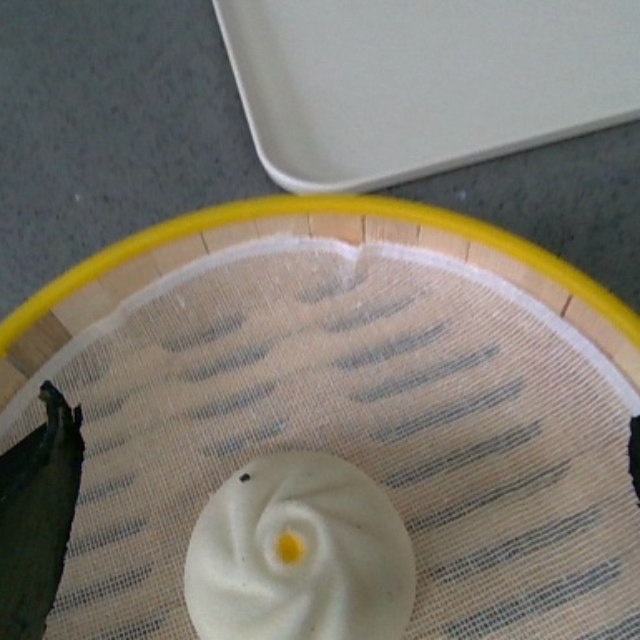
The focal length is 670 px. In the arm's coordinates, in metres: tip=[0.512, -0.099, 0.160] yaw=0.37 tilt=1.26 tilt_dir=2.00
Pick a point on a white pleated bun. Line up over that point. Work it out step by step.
White pleated bun: at (293, 564)
Going straight down, the gripper lands at: (372, 579)
Offset right in the image ~ -0.017 m
Offset up in the image ~ 0.002 m
Image right, in the arm's axes = (cos(yaw), sin(yaw)) = (cos(0.37), sin(0.37)) = (0.932, 0.362)
Image up, in the arm's axes = (-sin(yaw), cos(yaw)) = (-0.362, 0.932)
Move = offset right * image right + offset up * image up = -0.017 * (0.932, 0.362) + 0.002 * (-0.362, 0.932) = (-0.017, -0.004) m
Target = tip + move = (0.512, -0.099) + (-0.017, -0.004) = (0.495, -0.103) m
Length of the move = sqrt((-0.017)**2 + (-0.004)**2) = 0.017 m
Lined up before the move (within 0.02 m)? 0.017 < 0.02, so yes
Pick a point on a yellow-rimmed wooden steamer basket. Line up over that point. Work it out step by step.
Yellow-rimmed wooden steamer basket: at (9, 371)
Going straight down, the gripper lands at: (372, 579)
Offset right in the image ~ -0.102 m
Offset up in the image ~ 0.062 m
Image right, in the arm's axes = (cos(yaw), sin(yaw)) = (cos(0.37), sin(0.37)) = (0.932, 0.362)
Image up, in the arm's axes = (-sin(yaw), cos(yaw)) = (-0.362, 0.932)
Move = offset right * image right + offset up * image up = -0.102 * (0.932, 0.362) + 0.062 * (-0.362, 0.932) = (-0.118, 0.021) m
Target = tip + move = (0.512, -0.099) + (-0.118, 0.021) = (0.394, -0.078) m
Length of the move = sqrt((-0.118)**2 + 0.021**2) = 0.120 m
Lined up before the move (within 0.02 m)? 0.120 >= 0.02, so no
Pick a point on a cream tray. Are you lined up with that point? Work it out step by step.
Cream tray: at (539, 39)
Going straight down, the gripper lands at: (372, 579)
Offset right in the image ~ 0.104 m
Offset up in the image ~ 0.269 m
Image right, in the arm's axes = (cos(yaw), sin(yaw)) = (cos(0.37), sin(0.37)) = (0.932, 0.362)
Image up, in the arm's axes = (-sin(yaw), cos(yaw)) = (-0.362, 0.932)
Move = offset right * image right + offset up * image up = 0.104 * (0.932, 0.362) + 0.269 * (-0.362, 0.932) = (0.000, 0.288) m
Target = tip + move = (0.512, -0.099) + (0.000, 0.288) = (0.512, 0.189) m
Length of the move = sqrt(0.000**2 + 0.288**2) = 0.288 m
Lined up (within 0.02 m)? 0.288 >= 0.02, so no
